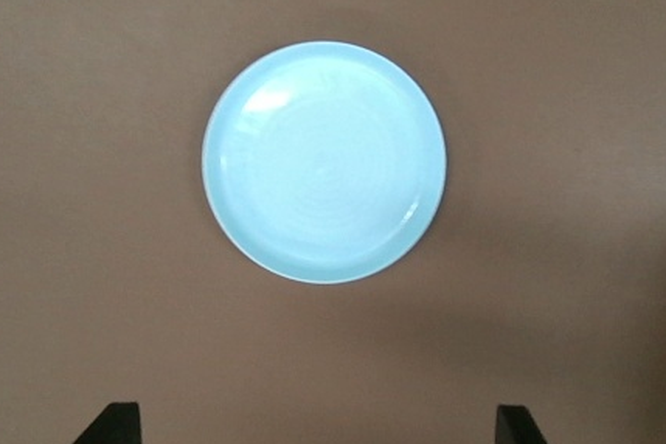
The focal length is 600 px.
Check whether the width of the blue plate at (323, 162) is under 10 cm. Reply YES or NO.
NO
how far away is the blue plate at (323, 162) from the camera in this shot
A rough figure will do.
47 cm
